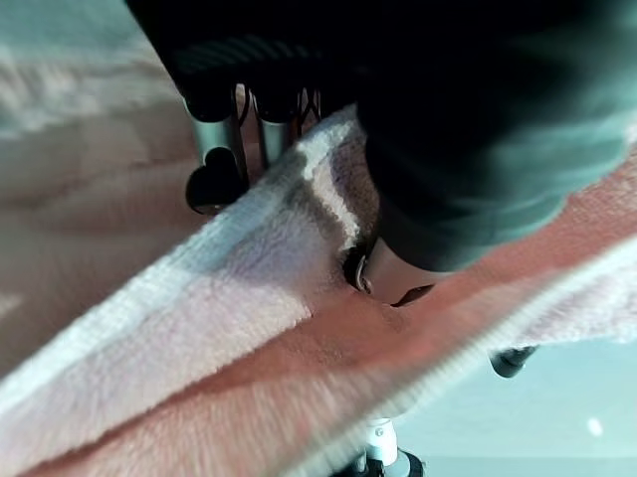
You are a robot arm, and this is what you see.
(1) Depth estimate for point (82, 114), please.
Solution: About 167 mm.
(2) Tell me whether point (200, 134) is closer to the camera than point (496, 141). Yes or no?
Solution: No.
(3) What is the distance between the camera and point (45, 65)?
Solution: About 162 mm.
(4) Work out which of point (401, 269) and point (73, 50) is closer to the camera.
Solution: Point (401, 269).
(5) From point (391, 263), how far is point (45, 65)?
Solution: About 209 mm.
